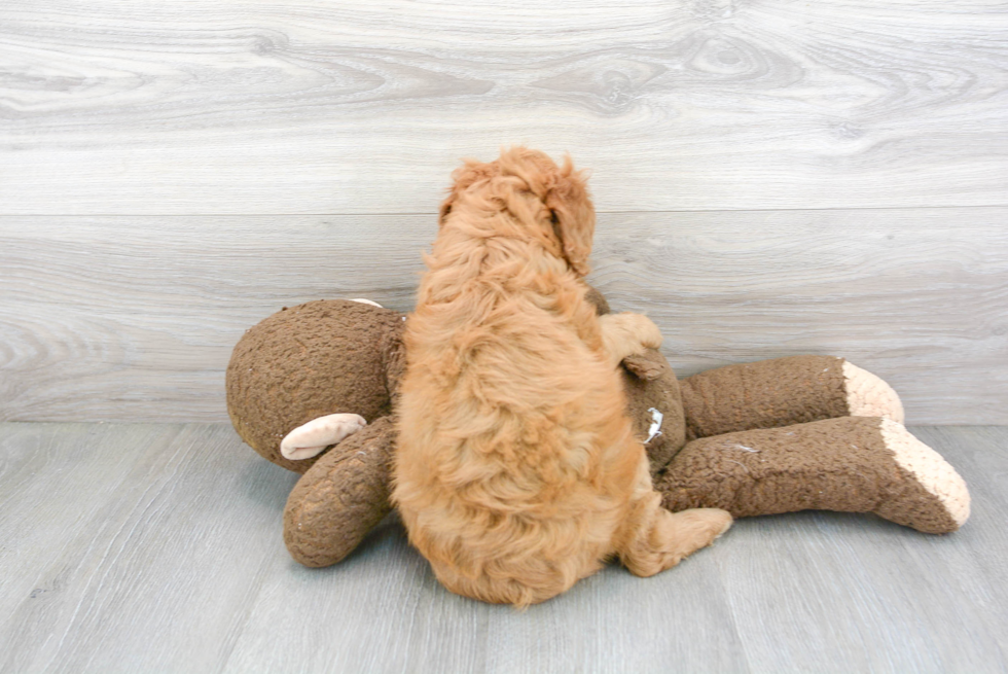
> I need the actual distance from the stuffed animal at (x=680, y=428) to the golden puppy at (x=526, y=400), not the on-screen one. I need it in inches. Answer in JSON.
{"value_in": 7}
> how far away is the surface at (x=91, y=233) from the surface at (x=786, y=66)
I need it in inches. Answer in JSON.
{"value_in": 23}
> Which lies at the greater depth: the golden puppy at (x=526, y=400) or the stuffed animal? Answer in JSON.
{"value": "stuffed animal"}
